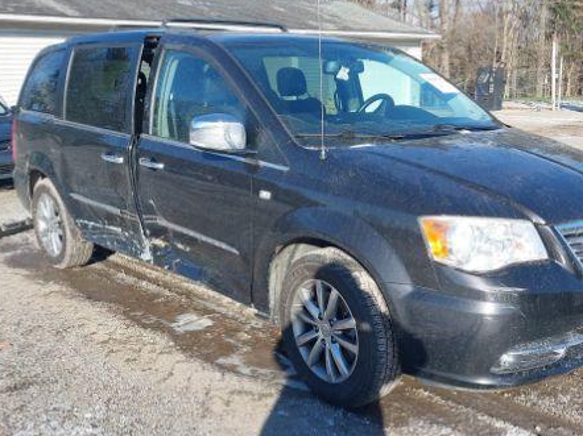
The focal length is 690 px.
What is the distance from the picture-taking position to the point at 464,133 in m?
4.11

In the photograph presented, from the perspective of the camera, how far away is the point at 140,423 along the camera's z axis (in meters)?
3.52

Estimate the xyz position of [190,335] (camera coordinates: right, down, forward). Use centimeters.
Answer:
(-67, 78, 461)

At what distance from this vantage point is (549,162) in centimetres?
364

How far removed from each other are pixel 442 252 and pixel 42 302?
3544mm

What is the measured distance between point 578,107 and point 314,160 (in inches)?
1089

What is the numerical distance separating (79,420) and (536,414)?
232 centimetres

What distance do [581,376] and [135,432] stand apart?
2.44 meters

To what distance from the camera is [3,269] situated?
634 cm

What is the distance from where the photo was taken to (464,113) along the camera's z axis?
457cm

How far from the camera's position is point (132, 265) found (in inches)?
247

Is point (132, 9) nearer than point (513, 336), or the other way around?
point (513, 336)

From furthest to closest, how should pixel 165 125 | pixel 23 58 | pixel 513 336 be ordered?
pixel 23 58 → pixel 165 125 → pixel 513 336

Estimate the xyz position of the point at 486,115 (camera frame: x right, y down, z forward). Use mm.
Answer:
(1348, -713, 4688)

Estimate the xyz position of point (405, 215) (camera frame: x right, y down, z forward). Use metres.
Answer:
(0.52, -0.01, 3.10)

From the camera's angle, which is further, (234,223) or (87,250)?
(87,250)

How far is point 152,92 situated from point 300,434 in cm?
250

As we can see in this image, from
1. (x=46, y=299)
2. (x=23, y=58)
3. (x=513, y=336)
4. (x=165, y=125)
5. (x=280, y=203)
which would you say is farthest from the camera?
(x=23, y=58)

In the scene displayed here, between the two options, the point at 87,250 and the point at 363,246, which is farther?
the point at 87,250

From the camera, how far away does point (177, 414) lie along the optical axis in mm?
3584

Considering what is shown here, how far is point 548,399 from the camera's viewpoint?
3.56 m

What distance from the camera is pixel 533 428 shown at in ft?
10.8

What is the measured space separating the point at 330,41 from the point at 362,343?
7.82 ft
